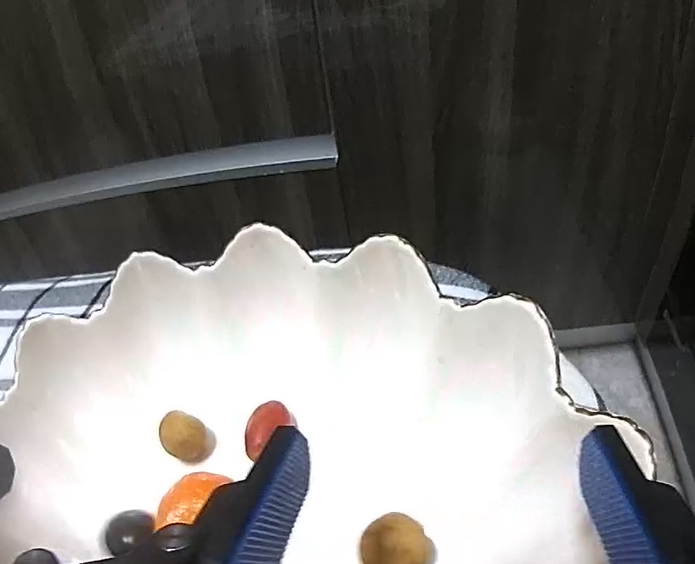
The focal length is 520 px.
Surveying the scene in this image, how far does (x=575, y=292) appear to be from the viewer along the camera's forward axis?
0.669m

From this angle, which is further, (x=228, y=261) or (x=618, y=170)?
(x=618, y=170)

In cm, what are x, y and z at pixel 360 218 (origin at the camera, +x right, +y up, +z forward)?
(1.4, 7.2, 59.8)

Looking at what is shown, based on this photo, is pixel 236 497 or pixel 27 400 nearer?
pixel 236 497

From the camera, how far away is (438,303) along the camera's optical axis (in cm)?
20.0

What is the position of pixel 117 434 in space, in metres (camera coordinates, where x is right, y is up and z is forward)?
(-0.115, -0.072, 0.232)

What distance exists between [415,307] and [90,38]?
45.8cm

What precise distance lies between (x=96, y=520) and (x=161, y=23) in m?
0.424

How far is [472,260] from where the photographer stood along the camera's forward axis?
63.8 cm

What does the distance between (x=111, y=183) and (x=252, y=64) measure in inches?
8.99

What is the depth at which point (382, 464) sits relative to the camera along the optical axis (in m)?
0.211

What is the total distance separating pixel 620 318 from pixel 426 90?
1.539ft

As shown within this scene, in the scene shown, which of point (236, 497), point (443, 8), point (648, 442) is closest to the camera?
point (236, 497)

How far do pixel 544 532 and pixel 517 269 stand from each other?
52.6cm

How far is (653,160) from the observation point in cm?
50.7

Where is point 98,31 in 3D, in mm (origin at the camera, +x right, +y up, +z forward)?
(-260, 245, 440)

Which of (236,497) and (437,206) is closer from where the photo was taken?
(236,497)

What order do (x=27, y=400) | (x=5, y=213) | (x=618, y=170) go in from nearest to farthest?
(x=27, y=400)
(x=618, y=170)
(x=5, y=213)

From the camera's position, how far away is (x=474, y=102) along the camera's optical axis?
484 millimetres

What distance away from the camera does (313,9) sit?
1.399ft

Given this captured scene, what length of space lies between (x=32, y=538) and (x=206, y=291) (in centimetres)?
14.8

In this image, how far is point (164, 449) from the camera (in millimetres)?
233

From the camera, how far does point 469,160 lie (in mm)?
534
